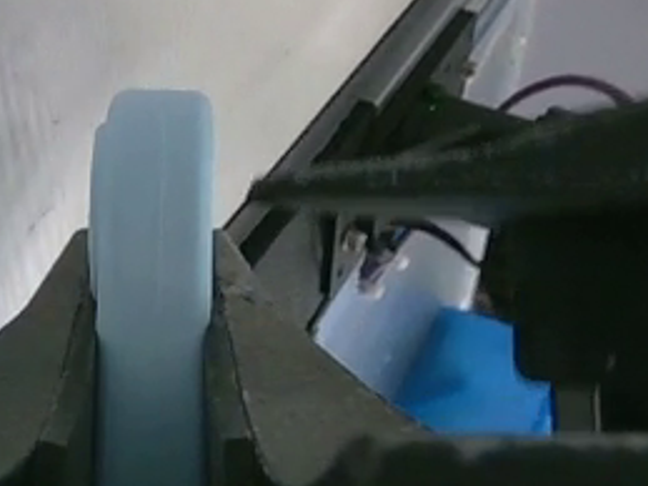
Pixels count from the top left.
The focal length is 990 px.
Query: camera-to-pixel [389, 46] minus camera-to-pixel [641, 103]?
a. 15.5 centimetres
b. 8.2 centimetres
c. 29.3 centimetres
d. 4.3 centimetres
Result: c
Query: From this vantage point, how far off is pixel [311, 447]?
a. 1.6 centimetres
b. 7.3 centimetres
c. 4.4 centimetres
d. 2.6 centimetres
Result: b
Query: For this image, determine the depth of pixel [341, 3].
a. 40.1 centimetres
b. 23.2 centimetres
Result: a
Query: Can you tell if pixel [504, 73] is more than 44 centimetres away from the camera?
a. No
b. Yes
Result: b
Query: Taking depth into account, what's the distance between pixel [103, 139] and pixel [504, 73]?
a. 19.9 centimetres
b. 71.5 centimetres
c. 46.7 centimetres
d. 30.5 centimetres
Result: b
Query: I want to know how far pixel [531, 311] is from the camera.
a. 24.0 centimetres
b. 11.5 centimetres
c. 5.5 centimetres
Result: a
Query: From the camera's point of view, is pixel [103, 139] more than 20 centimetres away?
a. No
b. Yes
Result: a
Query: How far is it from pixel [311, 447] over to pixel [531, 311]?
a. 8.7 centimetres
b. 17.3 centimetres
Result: b
